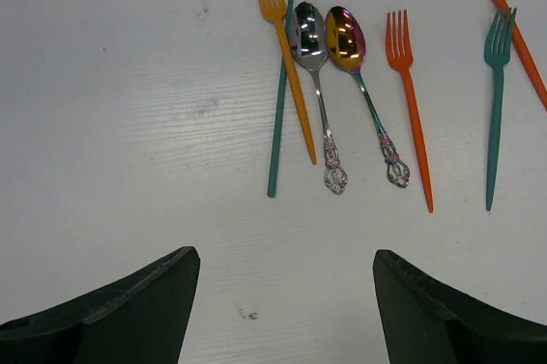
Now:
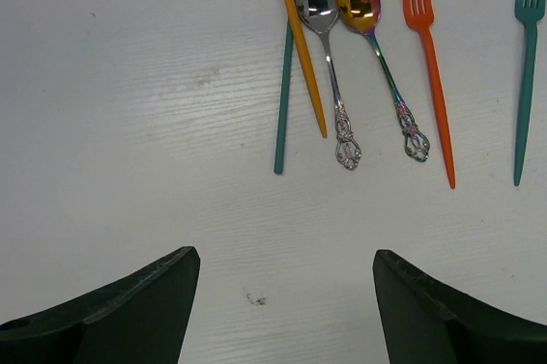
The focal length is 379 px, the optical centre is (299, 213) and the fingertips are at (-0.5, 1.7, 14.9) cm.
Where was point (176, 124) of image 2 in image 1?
[177, 149]
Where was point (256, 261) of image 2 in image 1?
[249, 277]
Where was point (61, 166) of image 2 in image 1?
[64, 185]
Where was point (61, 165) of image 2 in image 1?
[65, 184]
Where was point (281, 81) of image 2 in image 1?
[275, 112]
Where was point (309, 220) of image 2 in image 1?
[299, 240]
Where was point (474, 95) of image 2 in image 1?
[449, 128]
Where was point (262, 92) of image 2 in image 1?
[258, 122]
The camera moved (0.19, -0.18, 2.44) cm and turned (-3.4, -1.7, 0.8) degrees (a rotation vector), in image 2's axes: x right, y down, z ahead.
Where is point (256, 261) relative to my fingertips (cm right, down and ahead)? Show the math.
Same point in image 1: (249, 277)
Lens distortion: small
Corrected for the turn = (249, 277) rotated by (3.4, 1.7, -0.8) degrees = (261, 254)
Disparity in y = 254 - 261 = -7 px, too small to triangulate
Estimated depth ~ 31.1 cm
Right of the camera = (x - centre x) * depth / focal length = (256 - 299) * 31.1 / 379 = -3.5 cm
Down from the camera = (y - centre y) * depth / focal length = (261 - 213) * 31.1 / 379 = 3.9 cm
From the fingertips = (right, down, depth) - fingertips = (-3.5, 3.9, 31.1) - (-0.5, 1.7, 14.9) = (-3.0, 2.2, 16.2) cm
Would the fingertips close on that exact spot? no
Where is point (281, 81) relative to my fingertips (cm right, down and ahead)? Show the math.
Same point in image 1: (275, 112)
Lens distortion: small
Corrected for the turn = (275, 112) rotated by (3.4, 1.7, -0.8) degrees = (284, 88)
Disparity in y = 88 - 81 = 7 px, too small to triangulate
Estimated depth ~ 30.2 cm
Right of the camera = (x - centre x) * depth / focal length = (281 - 299) * 30.2 / 379 = -1.4 cm
Down from the camera = (y - centre y) * depth / focal length = (81 - 213) * 30.2 / 379 = -10.5 cm
From the fingertips = (right, down, depth) - fingertips = (-1.4, -10.5, 30.2) - (-0.5, 1.7, 14.9) = (-0.9, -12.2, 15.3) cm
Would the fingertips close on that exact spot? no
